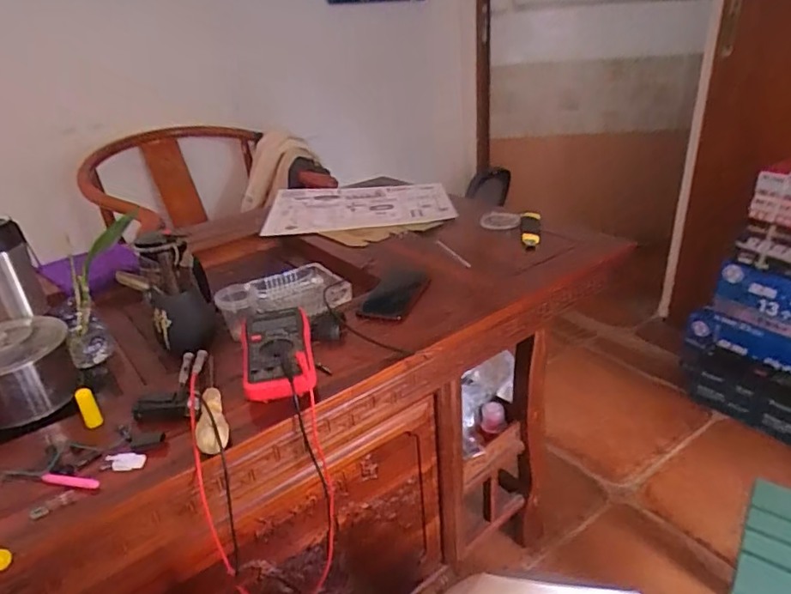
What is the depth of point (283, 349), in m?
0.70
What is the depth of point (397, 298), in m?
0.89
